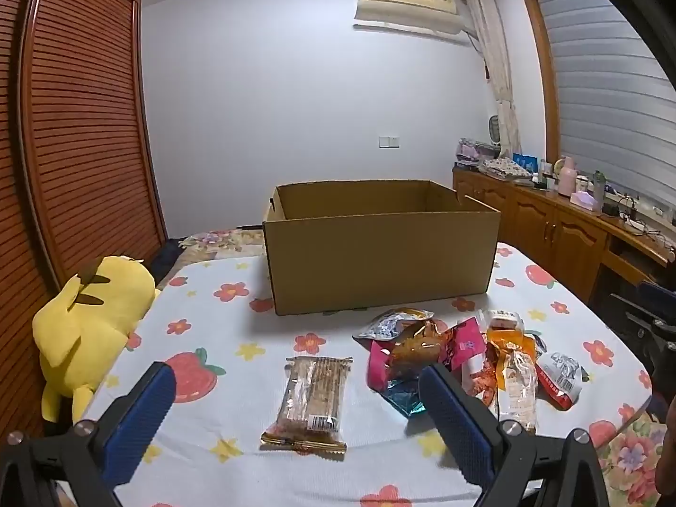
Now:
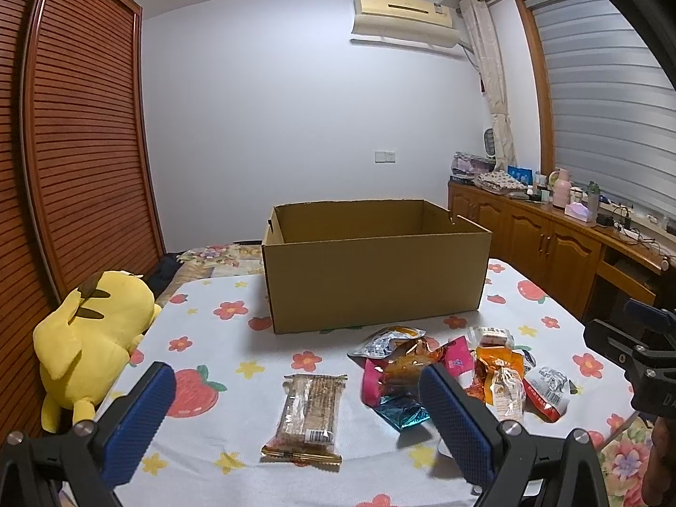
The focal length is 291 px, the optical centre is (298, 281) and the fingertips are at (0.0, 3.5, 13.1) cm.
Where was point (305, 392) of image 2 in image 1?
[308, 375]
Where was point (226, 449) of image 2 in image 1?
[223, 435]
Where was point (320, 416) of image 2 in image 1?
[323, 401]
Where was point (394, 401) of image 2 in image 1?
[402, 385]
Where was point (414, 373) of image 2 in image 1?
[423, 356]
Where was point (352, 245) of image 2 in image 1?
[356, 222]
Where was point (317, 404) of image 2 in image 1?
[320, 388]
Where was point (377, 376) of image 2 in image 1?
[383, 359]
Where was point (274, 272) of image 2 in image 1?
[275, 250]
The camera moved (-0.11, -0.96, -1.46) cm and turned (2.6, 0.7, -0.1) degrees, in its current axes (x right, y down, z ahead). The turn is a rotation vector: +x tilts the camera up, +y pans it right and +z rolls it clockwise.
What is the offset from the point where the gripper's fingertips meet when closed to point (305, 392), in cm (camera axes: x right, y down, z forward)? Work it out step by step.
Match in image 1: (308, 375)
Lens distortion: small
With the camera's turn undone = (308, 375) rotated by (-2.6, -0.7, 0.1) degrees = (304, 390)
Disparity in y = 390 − 392 = -2 px, too small to triangulate
Depth by eye ≈ 25.1 cm
Right of the camera ≈ 0.6 cm
Down from the camera ≈ 10.0 cm
Offset = (right, down, depth) − fingertips = (0.6, 10.0, 25.1) − (0.0, 3.5, 13.1) = (0.6, 6.5, 12.0) cm
Would the fingertips close on that exact spot? no
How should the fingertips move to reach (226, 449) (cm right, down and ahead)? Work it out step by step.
Match in image 1: (223, 435)
Lens distortion: too large to triangulate
Depth by eye ≈ 21.8 cm
Right of the camera ≈ -6.3 cm
Down from the camera ≈ 14.7 cm
Offset = (right, down, depth) − fingertips = (-6.3, 14.7, 21.8) − (0.0, 3.5, 13.1) = (-6.3, 11.2, 8.7) cm
Would the fingertips close on that exact spot? no
